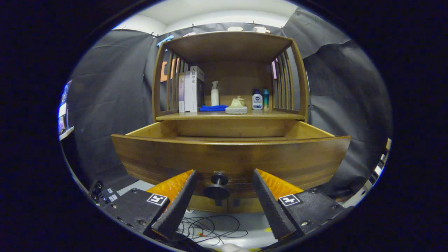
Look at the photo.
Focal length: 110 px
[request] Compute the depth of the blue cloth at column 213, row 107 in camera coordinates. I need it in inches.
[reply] 21.2in
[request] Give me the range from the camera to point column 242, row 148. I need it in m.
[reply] 0.137m
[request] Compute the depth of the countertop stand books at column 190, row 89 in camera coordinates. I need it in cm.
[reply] 50.3cm
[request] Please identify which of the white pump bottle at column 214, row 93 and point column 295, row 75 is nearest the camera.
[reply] the white pump bottle at column 214, row 93
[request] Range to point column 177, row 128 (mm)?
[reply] 454mm
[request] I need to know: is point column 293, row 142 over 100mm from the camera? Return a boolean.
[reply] true
